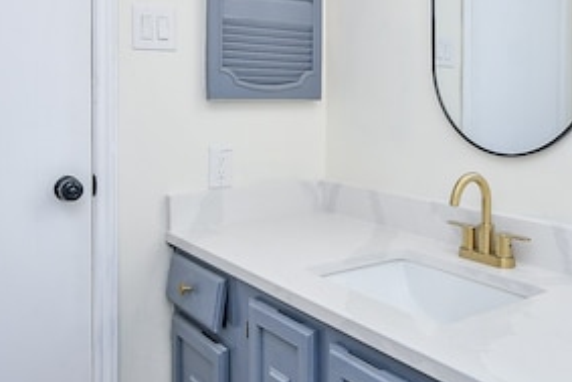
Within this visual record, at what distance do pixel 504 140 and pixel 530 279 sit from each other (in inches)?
14.1

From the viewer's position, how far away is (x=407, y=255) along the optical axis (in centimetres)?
158

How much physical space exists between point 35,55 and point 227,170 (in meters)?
0.61

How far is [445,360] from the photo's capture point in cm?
93

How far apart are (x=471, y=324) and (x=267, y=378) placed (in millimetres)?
567

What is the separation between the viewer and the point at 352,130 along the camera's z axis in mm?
2012

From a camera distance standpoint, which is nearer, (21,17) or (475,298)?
(475,298)

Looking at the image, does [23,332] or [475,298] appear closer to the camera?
[475,298]

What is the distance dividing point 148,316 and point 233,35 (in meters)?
0.86

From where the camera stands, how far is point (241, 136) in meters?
2.01

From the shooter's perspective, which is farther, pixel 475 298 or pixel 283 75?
pixel 283 75

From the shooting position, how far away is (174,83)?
1882 mm

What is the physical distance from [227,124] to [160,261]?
449 millimetres

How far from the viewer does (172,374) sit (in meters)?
2.01

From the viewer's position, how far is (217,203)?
1965mm

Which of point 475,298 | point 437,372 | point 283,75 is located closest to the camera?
point 437,372

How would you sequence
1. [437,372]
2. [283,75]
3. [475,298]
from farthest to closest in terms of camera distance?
[283,75] → [475,298] → [437,372]

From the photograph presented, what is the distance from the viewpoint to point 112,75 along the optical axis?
1.79 m

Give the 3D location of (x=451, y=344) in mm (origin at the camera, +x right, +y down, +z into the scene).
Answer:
(269, 245, 986)

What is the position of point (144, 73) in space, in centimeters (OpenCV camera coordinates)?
(-39, -34, 184)

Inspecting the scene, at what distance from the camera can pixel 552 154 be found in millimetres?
1343

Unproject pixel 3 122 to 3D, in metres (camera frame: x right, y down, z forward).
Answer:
(-0.69, -0.18, 1.70)

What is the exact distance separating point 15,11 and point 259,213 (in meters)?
0.87
